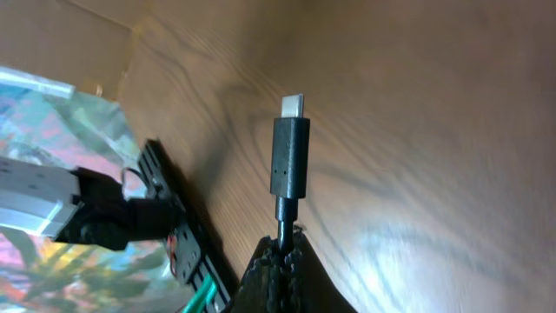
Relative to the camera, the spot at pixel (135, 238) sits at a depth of 368 mm.
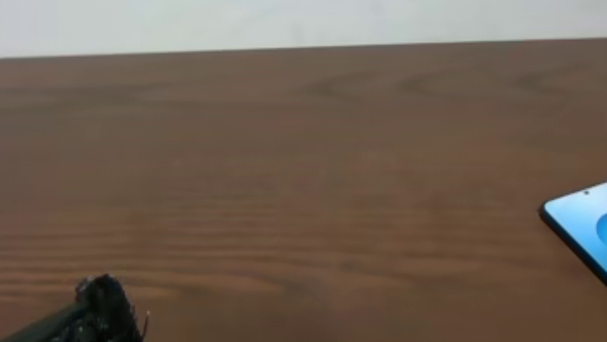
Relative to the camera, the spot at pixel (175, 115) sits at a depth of 507 mm.
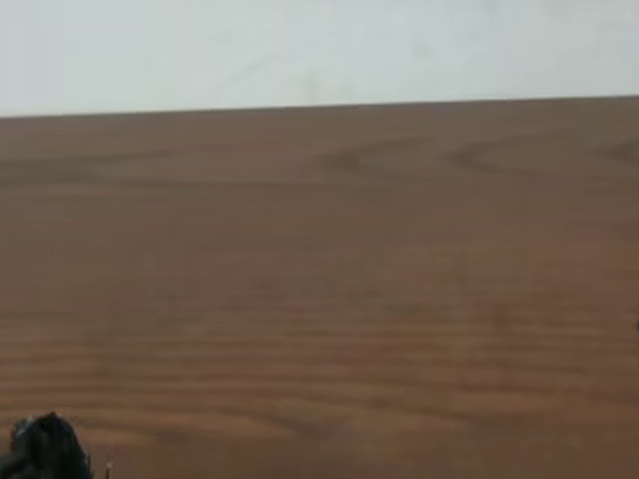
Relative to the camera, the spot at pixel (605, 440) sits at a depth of 298 mm.
